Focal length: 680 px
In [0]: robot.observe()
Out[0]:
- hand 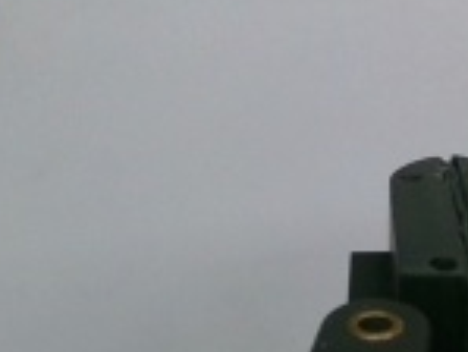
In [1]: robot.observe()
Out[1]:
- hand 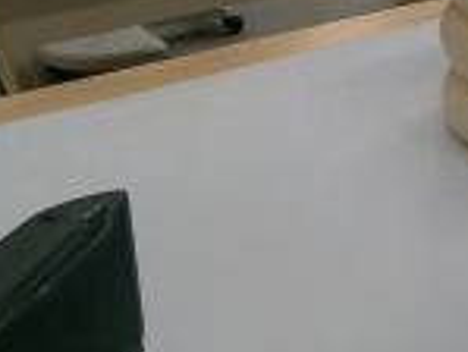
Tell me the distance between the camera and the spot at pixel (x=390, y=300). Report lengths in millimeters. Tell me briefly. Depth: 235 millimetres.
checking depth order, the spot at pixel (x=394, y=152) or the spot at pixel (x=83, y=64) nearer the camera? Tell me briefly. The spot at pixel (x=394, y=152) sits closer.
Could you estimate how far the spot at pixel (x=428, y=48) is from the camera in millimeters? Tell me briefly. 422 millimetres, roughly.
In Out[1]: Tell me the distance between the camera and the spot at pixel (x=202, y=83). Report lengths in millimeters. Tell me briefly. 427 millimetres, roughly.
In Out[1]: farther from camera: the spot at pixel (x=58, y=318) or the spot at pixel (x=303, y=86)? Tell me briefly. The spot at pixel (x=303, y=86) sits farther back.
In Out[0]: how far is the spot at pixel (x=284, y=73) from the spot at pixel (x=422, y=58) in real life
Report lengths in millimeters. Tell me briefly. Approximately 60 millimetres.
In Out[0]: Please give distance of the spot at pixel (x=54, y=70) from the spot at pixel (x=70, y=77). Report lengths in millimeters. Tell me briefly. Just about 8 millimetres.
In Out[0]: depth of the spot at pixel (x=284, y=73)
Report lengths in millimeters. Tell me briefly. I'd estimate 272 millimetres.
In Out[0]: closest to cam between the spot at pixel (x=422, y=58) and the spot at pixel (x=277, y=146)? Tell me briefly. The spot at pixel (x=277, y=146), by the look of it.
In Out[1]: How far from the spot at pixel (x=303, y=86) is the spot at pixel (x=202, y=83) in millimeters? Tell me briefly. Approximately 65 millimetres.
